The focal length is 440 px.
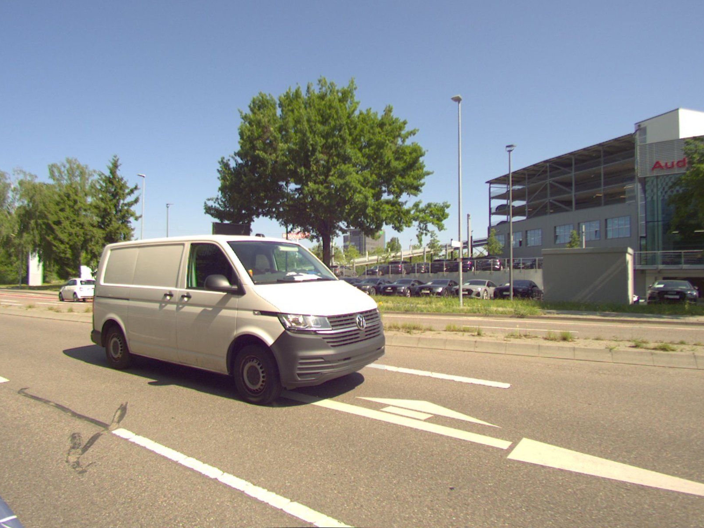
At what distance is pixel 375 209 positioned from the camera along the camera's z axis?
2295 cm

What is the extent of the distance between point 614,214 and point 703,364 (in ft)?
238

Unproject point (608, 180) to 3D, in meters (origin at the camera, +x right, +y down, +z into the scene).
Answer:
(45.39, -14.41, 81.60)

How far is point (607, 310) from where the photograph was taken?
1912cm

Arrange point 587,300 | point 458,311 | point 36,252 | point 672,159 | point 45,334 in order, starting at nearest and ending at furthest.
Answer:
point 45,334 → point 458,311 → point 587,300 → point 672,159 → point 36,252

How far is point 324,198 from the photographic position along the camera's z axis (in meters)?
22.6

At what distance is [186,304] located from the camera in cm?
536

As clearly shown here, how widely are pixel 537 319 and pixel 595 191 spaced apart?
6577cm

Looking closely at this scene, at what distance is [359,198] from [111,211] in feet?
103

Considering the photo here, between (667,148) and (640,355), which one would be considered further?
(667,148)

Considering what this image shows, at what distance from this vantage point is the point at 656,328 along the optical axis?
1346 centimetres

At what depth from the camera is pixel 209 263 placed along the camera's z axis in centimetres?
696

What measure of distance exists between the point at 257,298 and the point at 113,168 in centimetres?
4649

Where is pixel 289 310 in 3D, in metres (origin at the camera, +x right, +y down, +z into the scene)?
(-0.83, 0.60, 5.75)

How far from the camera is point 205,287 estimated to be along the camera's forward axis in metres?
5.40

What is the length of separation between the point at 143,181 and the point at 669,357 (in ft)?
127

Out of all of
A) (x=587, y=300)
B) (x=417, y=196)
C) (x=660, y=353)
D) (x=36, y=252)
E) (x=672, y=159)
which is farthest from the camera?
(x=36, y=252)

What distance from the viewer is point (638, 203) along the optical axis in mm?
66163

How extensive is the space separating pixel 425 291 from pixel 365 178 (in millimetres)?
8337

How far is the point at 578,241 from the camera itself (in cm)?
5798

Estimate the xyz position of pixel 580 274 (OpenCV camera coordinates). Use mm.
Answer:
(11189, 523, 22566)

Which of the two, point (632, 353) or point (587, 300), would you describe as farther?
point (587, 300)

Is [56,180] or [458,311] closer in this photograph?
[458,311]
